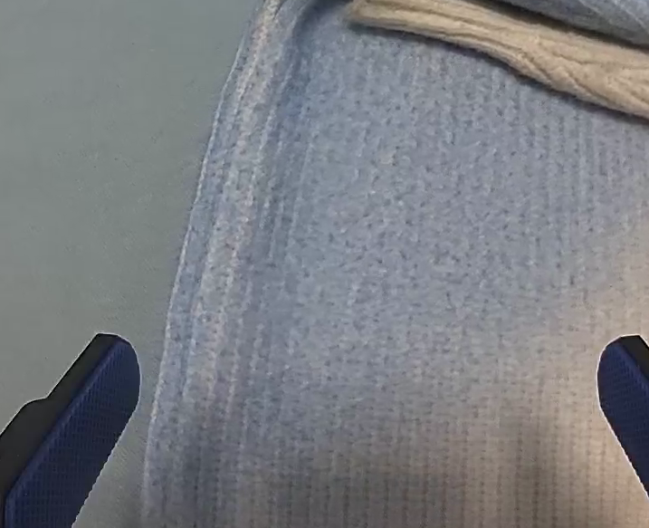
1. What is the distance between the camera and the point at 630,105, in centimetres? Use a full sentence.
The range from the camera to the point at 630,105 is 17.7cm.
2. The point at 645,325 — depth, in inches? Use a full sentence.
From the viewpoint of this photo, the point at 645,325 is 6.1in away.
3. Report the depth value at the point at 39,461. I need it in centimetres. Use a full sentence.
Measured from the camera, the point at 39,461 is 7.3cm away.
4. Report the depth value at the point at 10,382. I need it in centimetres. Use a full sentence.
Seen from the camera, the point at 10,382 lies at a depth of 16.5cm.
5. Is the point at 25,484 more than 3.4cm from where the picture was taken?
Yes
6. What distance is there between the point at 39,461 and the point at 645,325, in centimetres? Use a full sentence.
The real-world distance between the point at 39,461 and the point at 645,325 is approximately 16.7cm.
